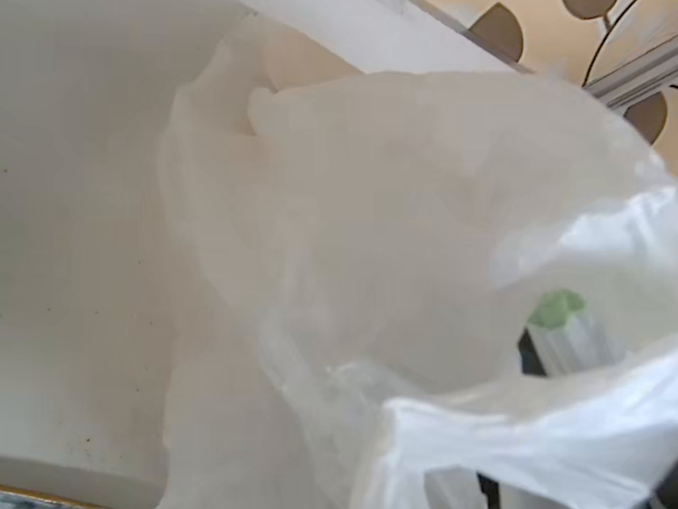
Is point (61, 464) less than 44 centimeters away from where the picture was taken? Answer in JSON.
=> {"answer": true}
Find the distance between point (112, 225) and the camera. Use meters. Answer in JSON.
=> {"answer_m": 0.304}
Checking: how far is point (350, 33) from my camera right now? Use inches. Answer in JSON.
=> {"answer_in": 18.9}
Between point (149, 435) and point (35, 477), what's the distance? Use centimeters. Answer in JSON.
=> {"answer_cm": 4.8}
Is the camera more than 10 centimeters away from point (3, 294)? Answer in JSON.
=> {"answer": true}
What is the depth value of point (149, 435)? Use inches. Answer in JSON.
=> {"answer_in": 11.1}
